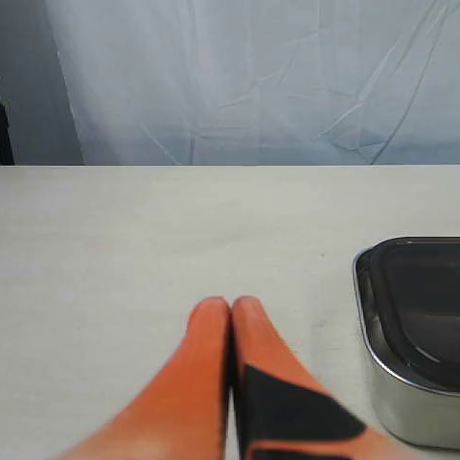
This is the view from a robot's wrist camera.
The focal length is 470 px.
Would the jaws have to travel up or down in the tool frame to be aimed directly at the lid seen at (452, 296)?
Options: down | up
down
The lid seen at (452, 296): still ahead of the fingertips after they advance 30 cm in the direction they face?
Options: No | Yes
No
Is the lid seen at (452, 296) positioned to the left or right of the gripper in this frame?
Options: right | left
right
